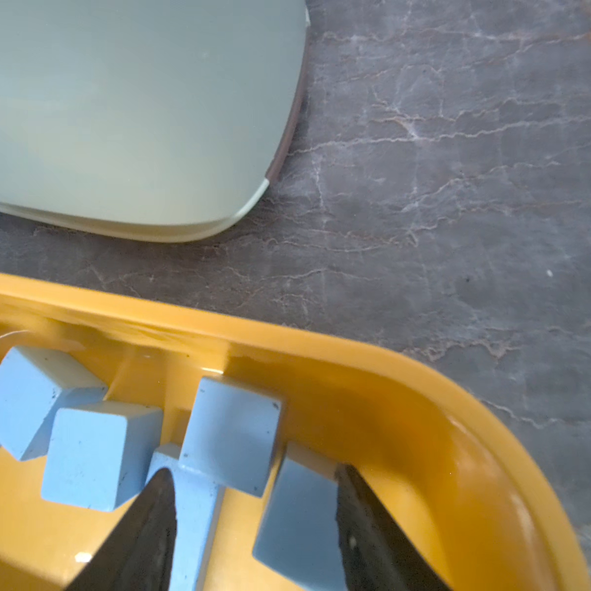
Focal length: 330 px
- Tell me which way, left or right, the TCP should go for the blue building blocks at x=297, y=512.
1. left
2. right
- 2
